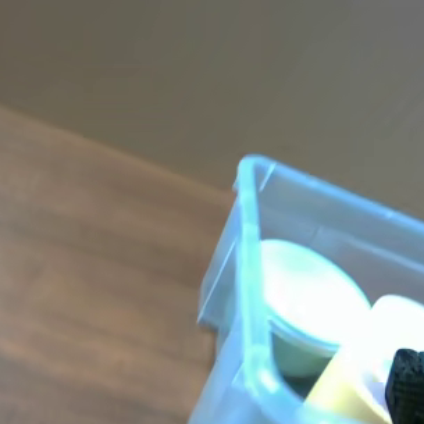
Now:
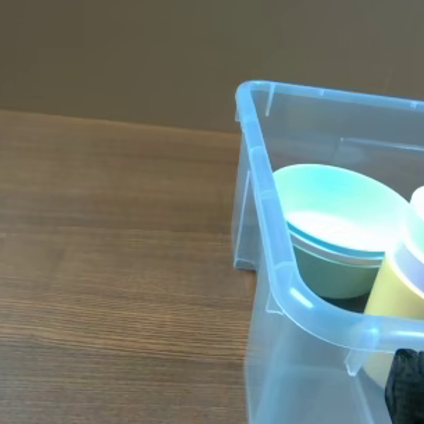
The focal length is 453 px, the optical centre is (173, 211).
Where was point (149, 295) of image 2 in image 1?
[114, 331]
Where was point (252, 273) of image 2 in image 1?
[213, 332]
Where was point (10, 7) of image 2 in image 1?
[44, 20]
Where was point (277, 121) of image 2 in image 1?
[269, 195]
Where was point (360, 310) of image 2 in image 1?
[306, 393]
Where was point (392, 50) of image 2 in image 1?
[379, 154]
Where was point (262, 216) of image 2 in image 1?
[246, 295]
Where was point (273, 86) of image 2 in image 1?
[272, 168]
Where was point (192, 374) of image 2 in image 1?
[139, 419]
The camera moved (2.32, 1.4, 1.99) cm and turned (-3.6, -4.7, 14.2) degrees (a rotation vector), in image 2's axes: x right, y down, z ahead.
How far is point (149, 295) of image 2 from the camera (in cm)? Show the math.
Match in image 1: (114, 331)
Lens distortion: small
With the camera's turn undone = (114, 331) rotated by (3.6, 4.7, -14.2) degrees = (179, 307)
Parallax in x = 179 - 149 = 30 px
Pixels from centre = 179 - 173 = 6 px
Depth = (focal length * move right - pixels from centre * move ahead) / parallax = (453 * 2.32 - 6 * 1.99) / 30 = (1050.96 - 11.94) / 30 = 1039.02 / 30 = 34.6 cm
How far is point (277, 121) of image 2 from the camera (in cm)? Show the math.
Match in image 1: (269, 195)
Lens distortion: small
With the camera's turn undone = (269, 195) rotated by (3.6, 4.7, -14.2) degrees = (298, 138)
Parallax in x = 298 - 277 = 21 px
Pixels from centre = 298 - 173 = 125 px
Depth = (focal length * move right - pixels from centre * move ahead) / parallax = (453 * 2.32 - 125 * 1.99) / 21 = (1050.96 - 248.75) / 21 = 802.21 / 21 = 38.2 cm
